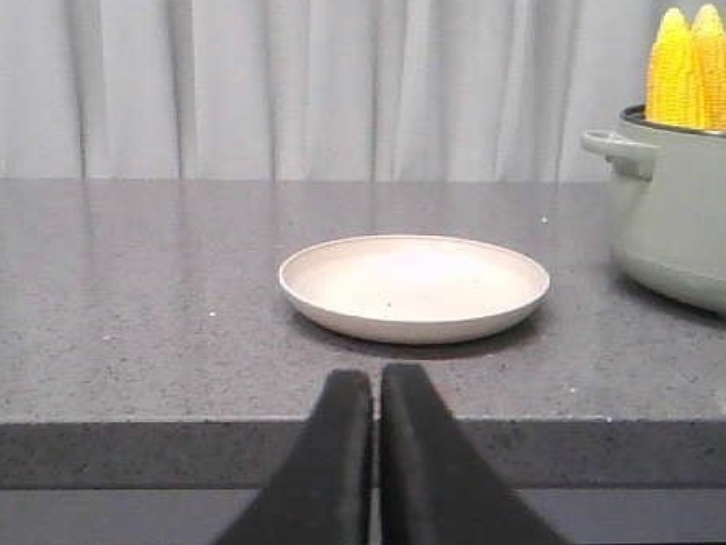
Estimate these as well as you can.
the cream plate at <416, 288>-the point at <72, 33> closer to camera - the cream plate at <416, 288>
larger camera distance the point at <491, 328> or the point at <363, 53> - the point at <363, 53>
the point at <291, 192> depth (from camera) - 97 centimeters
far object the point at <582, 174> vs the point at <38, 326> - the point at <582, 174>
